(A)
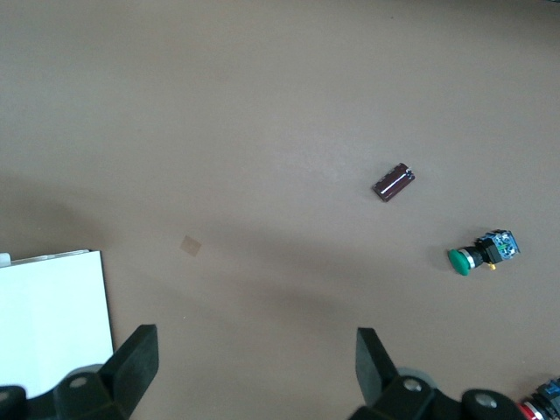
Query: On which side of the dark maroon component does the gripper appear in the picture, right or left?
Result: left
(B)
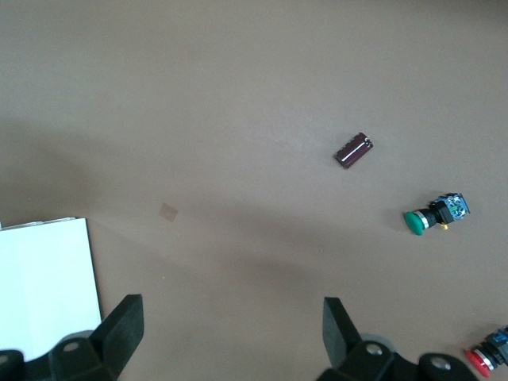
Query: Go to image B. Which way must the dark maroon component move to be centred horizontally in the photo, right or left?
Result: left
